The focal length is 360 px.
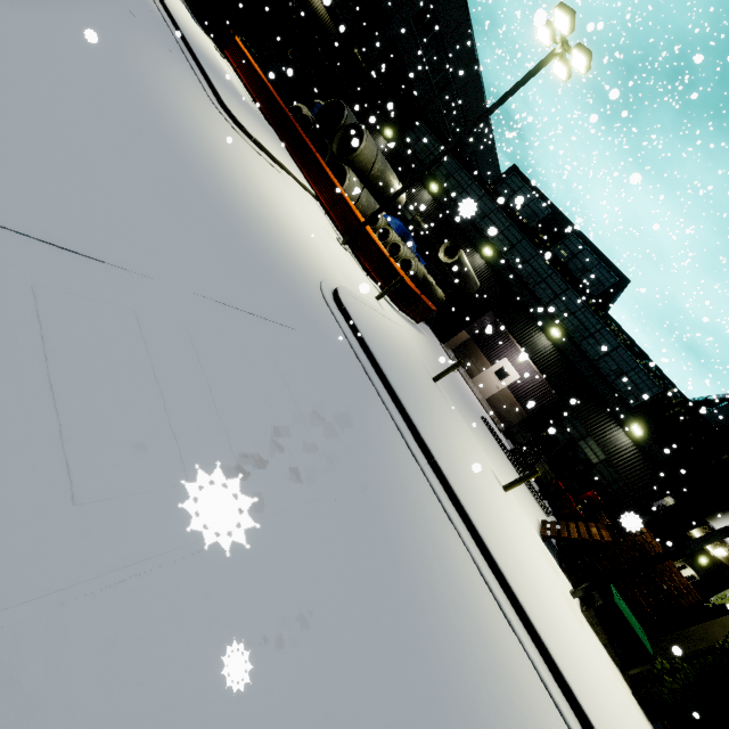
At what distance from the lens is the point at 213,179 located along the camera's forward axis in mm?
7855

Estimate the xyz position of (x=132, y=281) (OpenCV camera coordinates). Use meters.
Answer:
(-2.48, -0.88, 3.90)

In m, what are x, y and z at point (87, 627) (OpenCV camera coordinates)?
(-1.51, 1.43, 1.98)

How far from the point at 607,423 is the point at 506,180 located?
56.1 feet

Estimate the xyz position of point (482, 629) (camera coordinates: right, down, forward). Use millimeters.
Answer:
(1768, 3971, 5465)

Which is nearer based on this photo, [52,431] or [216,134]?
[52,431]

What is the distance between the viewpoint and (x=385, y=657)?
3.58m

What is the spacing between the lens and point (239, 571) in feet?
9.54

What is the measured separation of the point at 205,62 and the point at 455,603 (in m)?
19.3

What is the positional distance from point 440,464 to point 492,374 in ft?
53.6

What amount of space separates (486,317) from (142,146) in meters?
19.2

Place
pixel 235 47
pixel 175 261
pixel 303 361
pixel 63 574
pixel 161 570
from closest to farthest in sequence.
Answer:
1. pixel 63 574
2. pixel 161 570
3. pixel 175 261
4. pixel 303 361
5. pixel 235 47

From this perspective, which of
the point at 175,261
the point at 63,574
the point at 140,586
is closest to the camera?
the point at 63,574

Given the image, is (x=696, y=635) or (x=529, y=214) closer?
(x=696, y=635)

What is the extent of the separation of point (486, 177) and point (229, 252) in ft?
154

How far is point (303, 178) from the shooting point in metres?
16.7

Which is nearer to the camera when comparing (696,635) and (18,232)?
(18,232)

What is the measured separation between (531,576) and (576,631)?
1.88 m

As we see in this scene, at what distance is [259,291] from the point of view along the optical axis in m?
6.30

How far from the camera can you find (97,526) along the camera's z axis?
231 cm

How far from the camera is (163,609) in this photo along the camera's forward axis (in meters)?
2.31

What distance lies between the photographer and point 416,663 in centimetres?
387

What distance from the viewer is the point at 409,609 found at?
435cm
